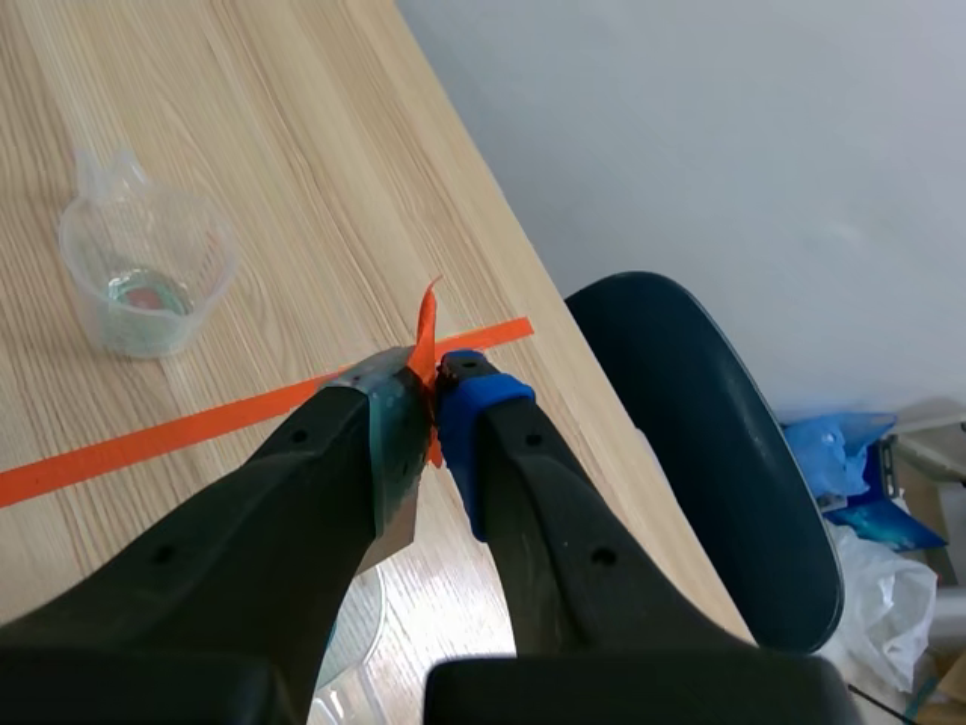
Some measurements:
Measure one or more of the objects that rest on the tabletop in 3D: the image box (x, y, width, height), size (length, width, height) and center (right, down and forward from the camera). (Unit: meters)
clear plastic cup: [59, 150, 178, 208]; [0.179, 0.088, 0.086]; [-0.227, -0.089, 0.392] m

